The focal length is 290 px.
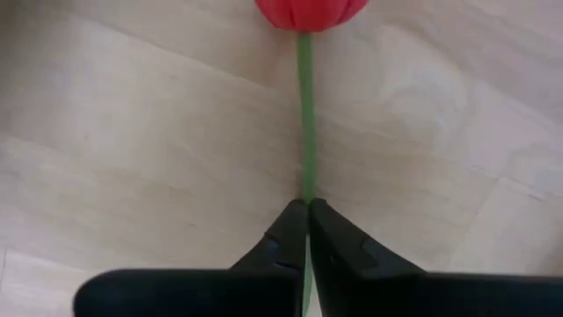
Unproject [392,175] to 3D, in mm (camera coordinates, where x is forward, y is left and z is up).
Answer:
(107, -42, -6)

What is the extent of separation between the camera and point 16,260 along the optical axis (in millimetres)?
107

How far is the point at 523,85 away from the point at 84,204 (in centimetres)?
16.5

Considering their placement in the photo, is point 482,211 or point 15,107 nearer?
point 15,107

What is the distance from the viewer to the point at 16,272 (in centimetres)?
10.8

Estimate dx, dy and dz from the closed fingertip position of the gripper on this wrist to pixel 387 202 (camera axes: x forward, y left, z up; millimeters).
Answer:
(1, -30, 2)

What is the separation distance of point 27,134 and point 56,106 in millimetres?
15

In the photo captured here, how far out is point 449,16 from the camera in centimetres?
9.3

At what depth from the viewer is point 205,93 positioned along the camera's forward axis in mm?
95

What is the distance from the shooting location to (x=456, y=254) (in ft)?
0.39

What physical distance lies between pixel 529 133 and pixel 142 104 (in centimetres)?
14.1

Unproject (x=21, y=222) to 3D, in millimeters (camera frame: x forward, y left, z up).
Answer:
(103, 96, -23)

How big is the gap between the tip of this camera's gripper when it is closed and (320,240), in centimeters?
2.7

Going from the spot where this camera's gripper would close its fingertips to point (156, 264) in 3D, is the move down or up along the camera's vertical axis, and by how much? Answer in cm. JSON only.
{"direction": "down", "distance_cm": 2.2}

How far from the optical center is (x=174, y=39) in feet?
0.29

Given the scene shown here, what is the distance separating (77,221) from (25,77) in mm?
52

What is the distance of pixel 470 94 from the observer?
10.1 cm

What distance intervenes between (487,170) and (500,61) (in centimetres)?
4.0

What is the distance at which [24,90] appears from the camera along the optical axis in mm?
91

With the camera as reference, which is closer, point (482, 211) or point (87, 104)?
point (87, 104)

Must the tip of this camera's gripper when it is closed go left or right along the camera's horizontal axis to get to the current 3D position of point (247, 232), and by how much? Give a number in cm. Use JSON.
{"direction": "left", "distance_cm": 2.4}

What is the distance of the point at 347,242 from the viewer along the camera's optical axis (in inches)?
2.76

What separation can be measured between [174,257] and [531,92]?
0.482ft

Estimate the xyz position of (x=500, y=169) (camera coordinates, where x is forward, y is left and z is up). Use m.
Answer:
(0.110, -0.085, -0.004)
